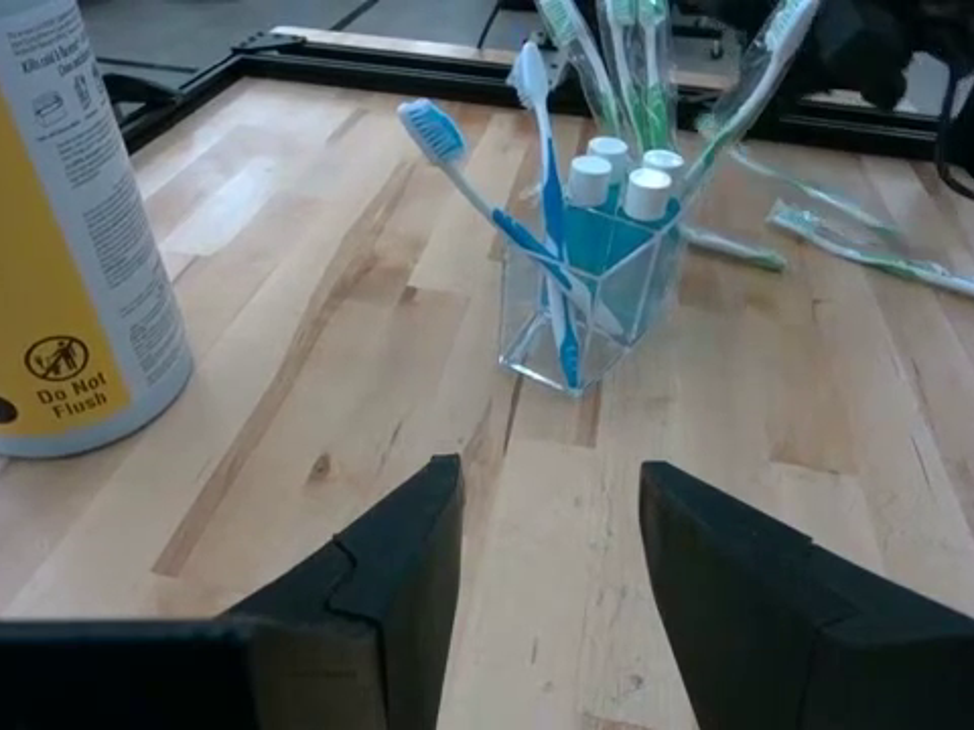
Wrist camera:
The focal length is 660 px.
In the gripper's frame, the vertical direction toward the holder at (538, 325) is down.
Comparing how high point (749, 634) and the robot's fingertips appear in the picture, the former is lower.
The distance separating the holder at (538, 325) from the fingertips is 26.9 cm.
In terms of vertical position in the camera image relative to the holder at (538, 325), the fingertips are further down.
